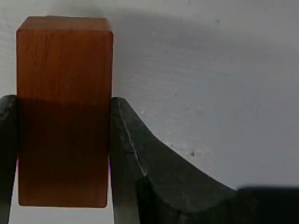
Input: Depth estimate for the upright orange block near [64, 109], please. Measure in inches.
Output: 5.5 inches
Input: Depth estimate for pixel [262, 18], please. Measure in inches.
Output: 8.8 inches
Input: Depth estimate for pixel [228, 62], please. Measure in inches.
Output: 9.1 inches
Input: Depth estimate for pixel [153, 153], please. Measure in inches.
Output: 3.9 inches
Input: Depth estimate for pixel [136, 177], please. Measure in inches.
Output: 3.4 inches
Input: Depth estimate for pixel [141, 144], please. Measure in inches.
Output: 4.1 inches
